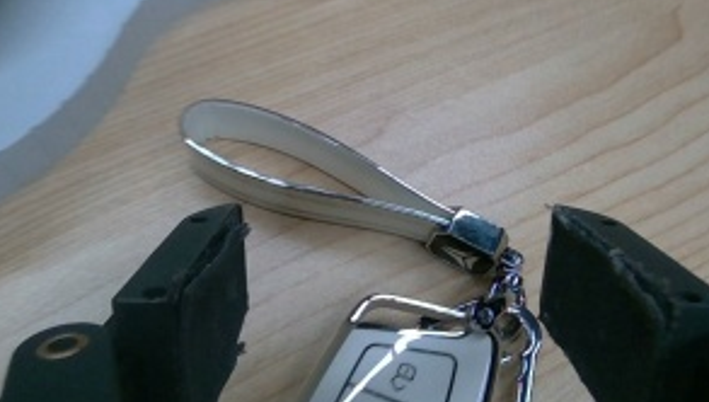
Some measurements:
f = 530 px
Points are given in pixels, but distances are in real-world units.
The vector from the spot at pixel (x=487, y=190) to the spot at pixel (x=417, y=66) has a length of 5 centimetres.
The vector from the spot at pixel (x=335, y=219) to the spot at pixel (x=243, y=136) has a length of 4 centimetres.
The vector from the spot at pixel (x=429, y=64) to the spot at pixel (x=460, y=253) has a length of 7 centimetres.
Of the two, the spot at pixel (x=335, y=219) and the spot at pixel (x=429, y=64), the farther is the spot at pixel (x=429, y=64).
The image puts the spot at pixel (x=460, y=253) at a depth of 14 centimetres.
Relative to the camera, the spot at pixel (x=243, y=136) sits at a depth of 15 centimetres.
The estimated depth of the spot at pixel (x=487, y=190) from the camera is 16 centimetres.
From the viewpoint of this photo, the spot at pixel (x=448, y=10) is 19 centimetres away.
